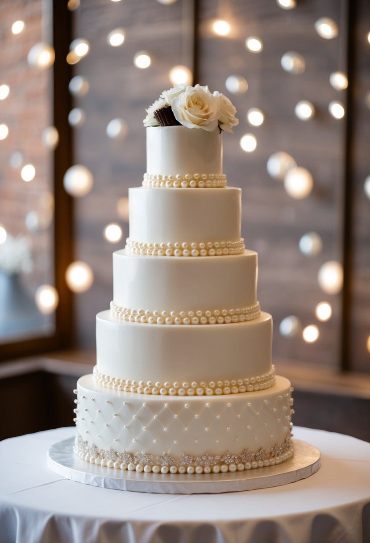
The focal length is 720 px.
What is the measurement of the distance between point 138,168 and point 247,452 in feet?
8.36

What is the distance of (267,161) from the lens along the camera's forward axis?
392cm

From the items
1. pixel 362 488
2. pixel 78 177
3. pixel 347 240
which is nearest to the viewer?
pixel 362 488

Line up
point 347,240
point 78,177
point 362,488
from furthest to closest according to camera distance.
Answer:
point 78,177 > point 347,240 > point 362,488

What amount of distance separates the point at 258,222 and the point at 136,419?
203cm

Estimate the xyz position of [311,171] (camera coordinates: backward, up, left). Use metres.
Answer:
(-3.78, 0.52, -0.66)

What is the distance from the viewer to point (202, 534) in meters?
1.83

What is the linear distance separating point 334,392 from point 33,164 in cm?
230

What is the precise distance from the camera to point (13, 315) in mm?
4422

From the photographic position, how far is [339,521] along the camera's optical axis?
193 centimetres

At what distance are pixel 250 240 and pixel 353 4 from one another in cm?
131

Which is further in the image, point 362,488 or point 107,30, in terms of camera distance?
point 107,30

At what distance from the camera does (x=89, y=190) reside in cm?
459

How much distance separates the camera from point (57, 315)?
4688 mm

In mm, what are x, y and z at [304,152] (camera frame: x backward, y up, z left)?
(-3803, 622, -627)

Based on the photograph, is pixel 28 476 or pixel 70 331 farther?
pixel 70 331

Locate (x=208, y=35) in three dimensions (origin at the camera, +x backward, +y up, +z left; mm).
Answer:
(-4078, 1324, -133)

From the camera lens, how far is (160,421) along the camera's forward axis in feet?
7.00

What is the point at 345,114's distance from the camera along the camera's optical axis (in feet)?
12.0

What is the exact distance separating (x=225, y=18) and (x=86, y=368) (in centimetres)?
213

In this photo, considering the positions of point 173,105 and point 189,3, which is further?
point 189,3

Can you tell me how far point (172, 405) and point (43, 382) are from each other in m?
2.41

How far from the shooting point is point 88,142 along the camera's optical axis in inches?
181
